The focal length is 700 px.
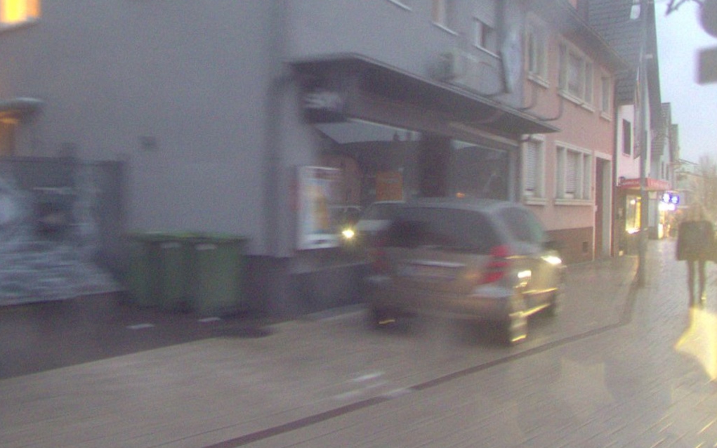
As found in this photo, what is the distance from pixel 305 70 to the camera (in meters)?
9.12

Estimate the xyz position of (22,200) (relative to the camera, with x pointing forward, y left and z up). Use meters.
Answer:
(9.07, 4.64, 0.31)

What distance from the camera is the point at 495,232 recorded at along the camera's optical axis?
7.91m

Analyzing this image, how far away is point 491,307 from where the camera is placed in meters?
7.77

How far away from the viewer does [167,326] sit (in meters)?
7.98

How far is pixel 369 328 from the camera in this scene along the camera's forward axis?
27.7 ft

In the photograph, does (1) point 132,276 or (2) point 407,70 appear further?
(2) point 407,70

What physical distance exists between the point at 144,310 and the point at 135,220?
5.99 ft

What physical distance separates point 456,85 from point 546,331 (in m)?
4.75

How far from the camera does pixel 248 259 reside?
9293 mm

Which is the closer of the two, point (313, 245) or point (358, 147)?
point (313, 245)

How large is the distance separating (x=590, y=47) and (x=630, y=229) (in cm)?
925

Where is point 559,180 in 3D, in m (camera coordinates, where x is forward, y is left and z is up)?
(21.26, -5.66, 1.20)

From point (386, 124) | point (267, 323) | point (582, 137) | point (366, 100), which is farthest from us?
point (582, 137)

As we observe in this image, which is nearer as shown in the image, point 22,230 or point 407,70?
point 22,230

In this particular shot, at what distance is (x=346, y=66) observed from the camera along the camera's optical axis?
355 inches

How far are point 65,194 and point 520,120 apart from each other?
9.54 metres

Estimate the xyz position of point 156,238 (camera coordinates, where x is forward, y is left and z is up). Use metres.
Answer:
(9.29, 2.77, -0.19)

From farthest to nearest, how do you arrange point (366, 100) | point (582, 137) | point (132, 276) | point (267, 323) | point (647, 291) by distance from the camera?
point (582, 137)
point (647, 291)
point (366, 100)
point (132, 276)
point (267, 323)

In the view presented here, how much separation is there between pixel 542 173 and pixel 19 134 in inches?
525

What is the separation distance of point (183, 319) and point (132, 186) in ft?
9.18

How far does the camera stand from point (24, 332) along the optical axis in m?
7.45

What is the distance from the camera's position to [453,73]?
10981mm
